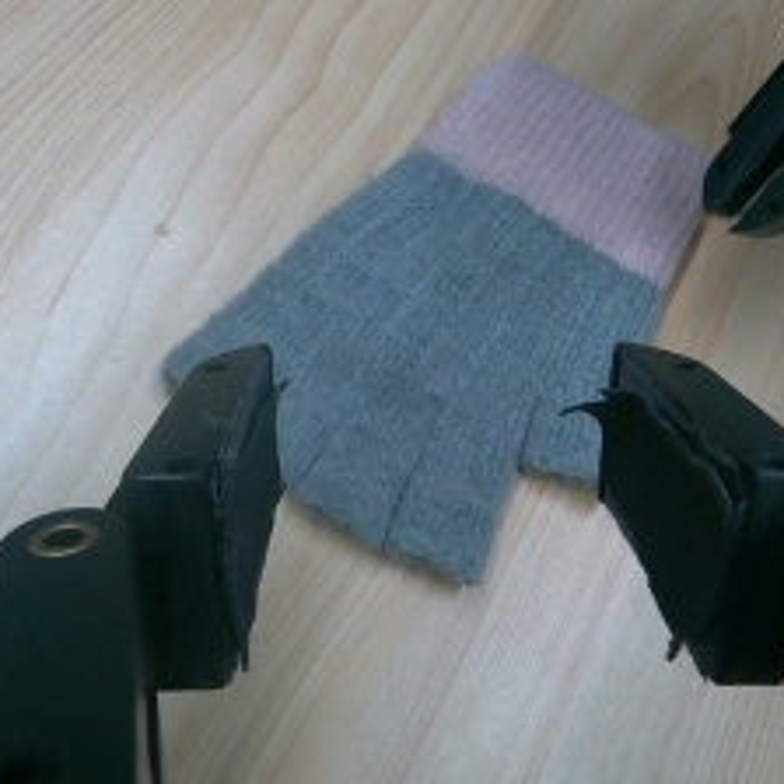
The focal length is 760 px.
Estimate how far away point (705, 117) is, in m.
0.265
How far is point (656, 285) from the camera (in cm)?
22.9
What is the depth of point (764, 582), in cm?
7.9
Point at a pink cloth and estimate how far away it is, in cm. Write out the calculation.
Location: (537, 138)
Edges: (465, 94), (695, 228)
Span in the image = √((695 − 465)² + (228 − 94)²) = 266 px
Physical span ≈ 8.6 cm
Distance = focal length × physical span ÷ span in the image = 760 × 8.6 ÷ 266 = 24.6 cm
